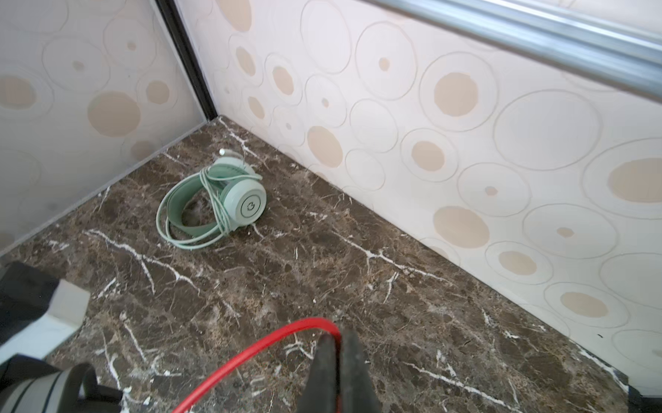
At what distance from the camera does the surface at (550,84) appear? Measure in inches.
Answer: ~10.4 inches
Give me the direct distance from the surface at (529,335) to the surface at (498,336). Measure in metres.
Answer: ~0.061 metres
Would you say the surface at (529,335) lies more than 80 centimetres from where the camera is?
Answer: No
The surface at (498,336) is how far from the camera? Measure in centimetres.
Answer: ~47.1 centimetres
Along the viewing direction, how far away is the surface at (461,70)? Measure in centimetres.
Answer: ~31.0 centimetres
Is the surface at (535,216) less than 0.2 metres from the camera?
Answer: No
